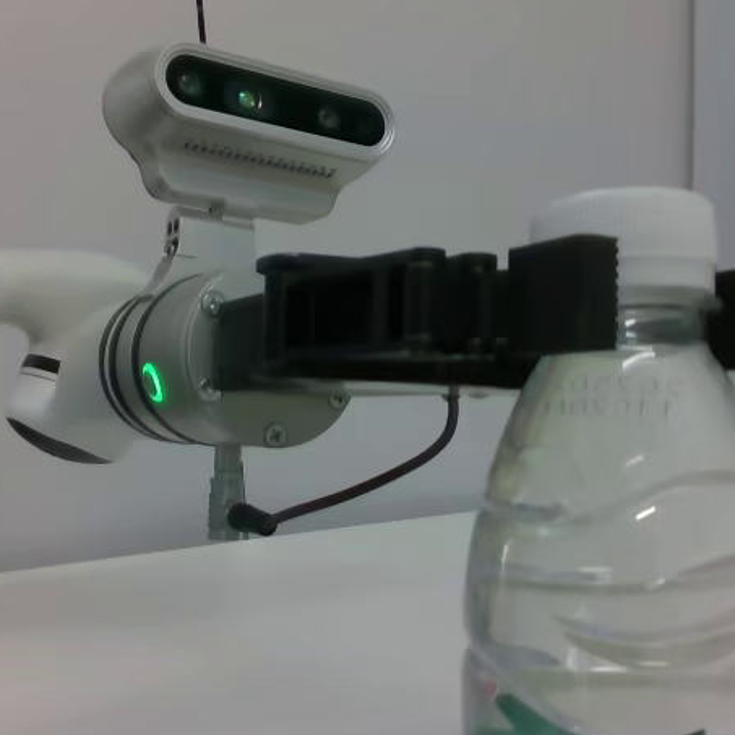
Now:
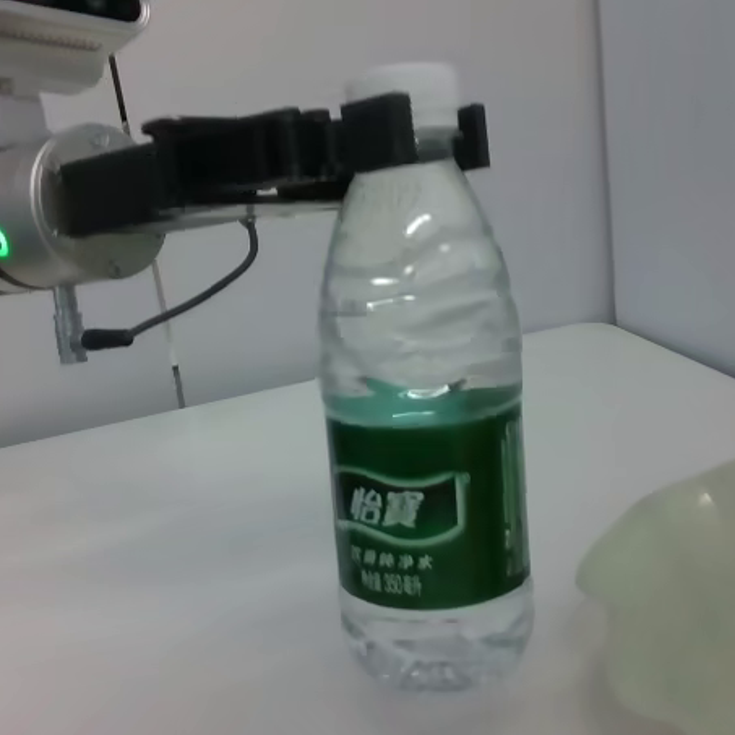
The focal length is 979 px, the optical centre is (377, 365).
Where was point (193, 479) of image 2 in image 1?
[263, 612]
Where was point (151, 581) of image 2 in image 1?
[213, 724]
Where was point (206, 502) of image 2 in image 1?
[274, 639]
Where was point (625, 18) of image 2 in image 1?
[733, 187]
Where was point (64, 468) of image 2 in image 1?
[138, 583]
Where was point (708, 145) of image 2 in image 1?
out of view
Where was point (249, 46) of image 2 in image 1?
[360, 188]
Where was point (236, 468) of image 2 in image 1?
[306, 604]
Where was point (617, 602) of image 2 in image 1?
out of view
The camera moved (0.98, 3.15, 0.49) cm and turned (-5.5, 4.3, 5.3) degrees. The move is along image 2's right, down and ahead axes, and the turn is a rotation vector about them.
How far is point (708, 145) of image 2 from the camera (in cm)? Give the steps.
Same point in image 1: out of view, so can't triangulate
Estimated depth: about 67.4 cm
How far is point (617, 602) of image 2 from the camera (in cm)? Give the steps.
Same point in image 1: out of view, so can't triangulate
Estimated depth: about 36.6 cm
